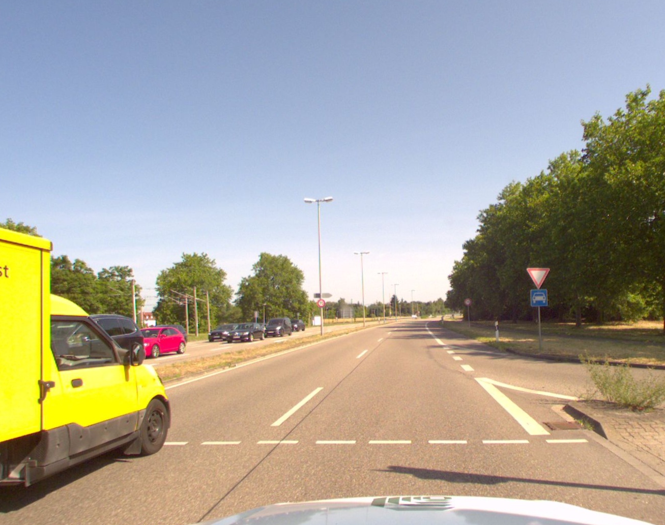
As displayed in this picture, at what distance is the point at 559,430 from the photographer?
5.81 m

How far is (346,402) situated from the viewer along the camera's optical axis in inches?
333

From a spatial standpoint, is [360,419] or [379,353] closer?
[360,419]

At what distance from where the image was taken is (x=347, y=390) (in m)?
10.1

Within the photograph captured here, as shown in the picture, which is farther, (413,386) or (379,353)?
(379,353)

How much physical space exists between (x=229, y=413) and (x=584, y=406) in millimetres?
5620

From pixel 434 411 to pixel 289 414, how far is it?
91.1 inches

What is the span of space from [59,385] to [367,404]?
4.98 m

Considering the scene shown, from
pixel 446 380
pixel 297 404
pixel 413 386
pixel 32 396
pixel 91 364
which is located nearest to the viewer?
pixel 32 396

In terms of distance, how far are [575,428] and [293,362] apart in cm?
1213

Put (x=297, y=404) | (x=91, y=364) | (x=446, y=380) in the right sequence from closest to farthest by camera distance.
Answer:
(x=91, y=364) < (x=297, y=404) < (x=446, y=380)

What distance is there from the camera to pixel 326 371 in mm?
13860

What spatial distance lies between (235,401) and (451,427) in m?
4.47

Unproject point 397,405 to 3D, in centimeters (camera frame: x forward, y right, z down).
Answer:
(806, 114, 238)

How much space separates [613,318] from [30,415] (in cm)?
6344

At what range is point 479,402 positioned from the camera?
26.3ft

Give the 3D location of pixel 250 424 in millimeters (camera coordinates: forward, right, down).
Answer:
(7251, -1122, 2334)

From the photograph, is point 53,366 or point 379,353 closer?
point 53,366

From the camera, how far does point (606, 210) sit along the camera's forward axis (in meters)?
32.3

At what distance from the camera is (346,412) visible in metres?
7.62

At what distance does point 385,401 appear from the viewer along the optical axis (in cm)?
850

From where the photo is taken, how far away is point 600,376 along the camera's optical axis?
282 inches

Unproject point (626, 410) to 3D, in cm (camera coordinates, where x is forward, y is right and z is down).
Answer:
(635, 422, 208)
